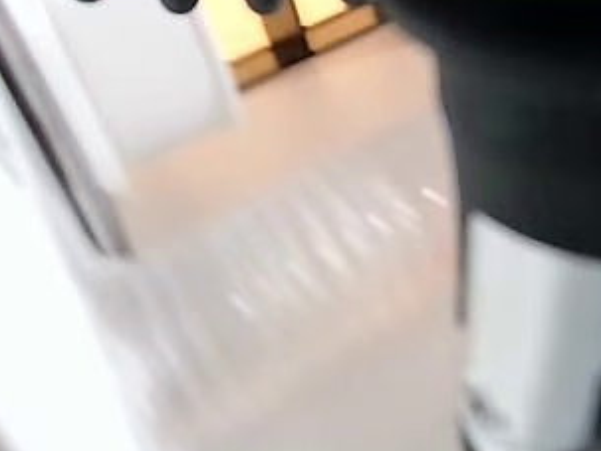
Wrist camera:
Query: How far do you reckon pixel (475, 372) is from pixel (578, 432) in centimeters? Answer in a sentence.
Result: A straight line from pixel (475, 372) to pixel (578, 432) would be 1.3 cm long.
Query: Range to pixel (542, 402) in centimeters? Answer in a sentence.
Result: The distance between the lens and pixel (542, 402) is 7.7 cm.
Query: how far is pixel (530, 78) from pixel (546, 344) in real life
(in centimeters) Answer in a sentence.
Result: Between pixel (546, 344) and pixel (530, 78), the distance is 3.1 cm.
